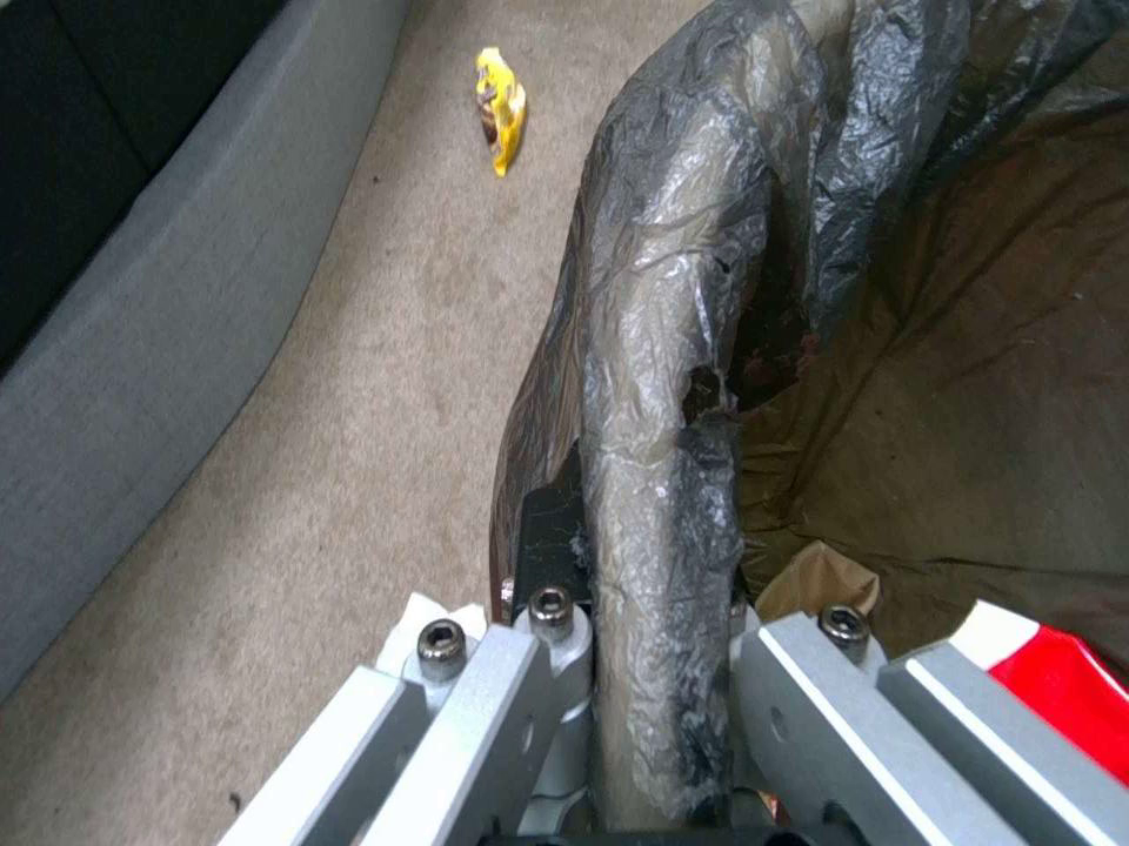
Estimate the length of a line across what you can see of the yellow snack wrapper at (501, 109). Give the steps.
Physical size ≈ 6.7 cm
Edge pixels: (479, 115), (525, 104)
Size in pixels = √((525 − 479)² + (115 − 104)²) = 47 px
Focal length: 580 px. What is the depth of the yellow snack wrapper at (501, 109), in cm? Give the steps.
Distance = focal length × physical size ÷ size in pixels = 580 × 6.7 ÷ 47 = 82.7 cm
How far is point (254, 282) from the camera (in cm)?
61.5
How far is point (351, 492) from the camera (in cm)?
57.6
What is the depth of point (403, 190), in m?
0.79
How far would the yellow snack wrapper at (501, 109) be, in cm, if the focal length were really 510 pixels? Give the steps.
Distance = focal length × physical size ÷ size in pixels = 510 × 6.7 ÷ 47 = 72.7 cm
